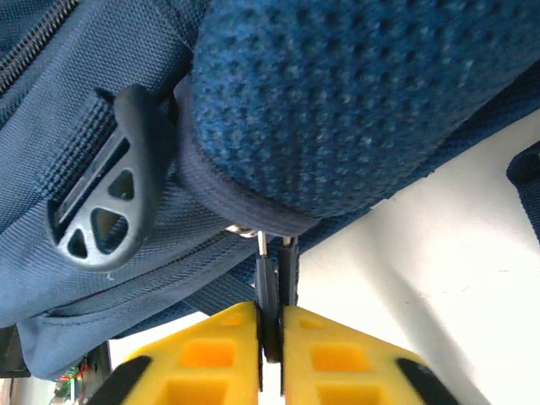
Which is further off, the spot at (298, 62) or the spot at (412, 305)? The spot at (412, 305)
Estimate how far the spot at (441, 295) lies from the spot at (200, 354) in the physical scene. About 6.0 in
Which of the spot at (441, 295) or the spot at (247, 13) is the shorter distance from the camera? The spot at (247, 13)
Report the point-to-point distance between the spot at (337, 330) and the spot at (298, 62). About 2.3 in
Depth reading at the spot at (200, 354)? About 2.8 in
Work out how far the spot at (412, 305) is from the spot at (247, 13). About 7.0 in
